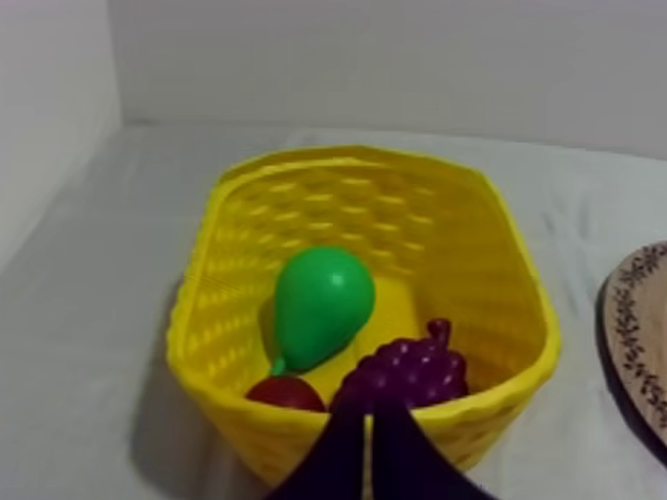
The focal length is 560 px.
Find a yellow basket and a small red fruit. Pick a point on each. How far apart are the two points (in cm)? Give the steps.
Yellow basket: at (403, 207), depth ≈ 40.1 cm
Small red fruit: at (283, 391), depth ≈ 29.1 cm
Gap across the image ≈ 13.3 cm
Depth gap = 40.1 − 29.1 = 11.0 cm
Straight-line distance = √(gap across the image² + depth gap²) = √(13.3² + 11.0²) = 17.3 cm
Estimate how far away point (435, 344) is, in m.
0.32
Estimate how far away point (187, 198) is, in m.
0.55
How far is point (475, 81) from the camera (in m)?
0.64
